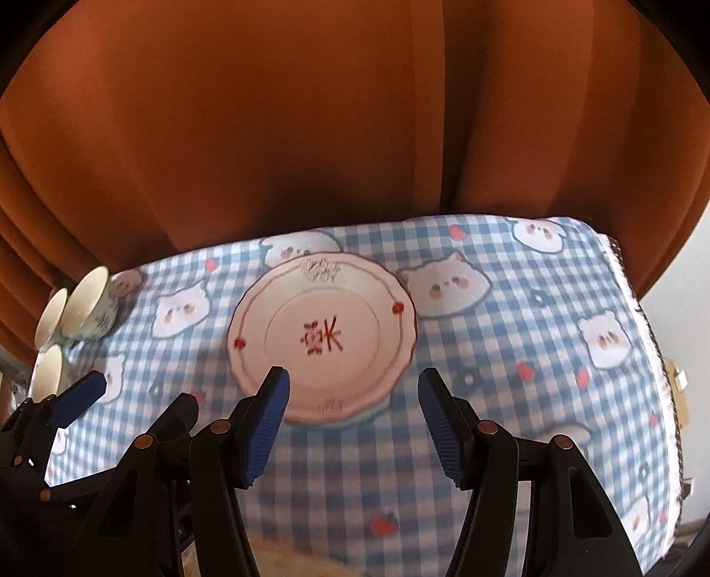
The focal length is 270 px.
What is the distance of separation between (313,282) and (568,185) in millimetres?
423

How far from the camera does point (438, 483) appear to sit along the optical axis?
7.26 inches

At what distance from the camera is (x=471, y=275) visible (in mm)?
302

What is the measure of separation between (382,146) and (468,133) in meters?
0.116

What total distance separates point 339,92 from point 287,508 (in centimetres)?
38.2

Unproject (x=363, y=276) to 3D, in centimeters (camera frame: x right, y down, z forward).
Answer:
(1.1, -2.8, 28.0)

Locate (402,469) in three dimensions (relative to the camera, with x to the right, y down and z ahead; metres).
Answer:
(0.041, 0.138, 0.196)

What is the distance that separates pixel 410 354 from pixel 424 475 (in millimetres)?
107

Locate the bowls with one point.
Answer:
(88, 297)

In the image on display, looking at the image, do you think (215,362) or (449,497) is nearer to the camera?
(449,497)

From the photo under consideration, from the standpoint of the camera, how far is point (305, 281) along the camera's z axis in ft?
0.959

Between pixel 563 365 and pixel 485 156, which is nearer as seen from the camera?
pixel 563 365

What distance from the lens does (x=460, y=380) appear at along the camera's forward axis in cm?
23.5

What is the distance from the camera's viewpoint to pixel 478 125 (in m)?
0.250

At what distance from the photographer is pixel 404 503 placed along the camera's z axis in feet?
0.583

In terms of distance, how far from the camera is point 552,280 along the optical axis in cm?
28.7

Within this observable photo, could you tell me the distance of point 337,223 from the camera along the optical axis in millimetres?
360

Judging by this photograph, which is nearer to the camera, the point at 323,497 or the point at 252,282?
the point at 323,497
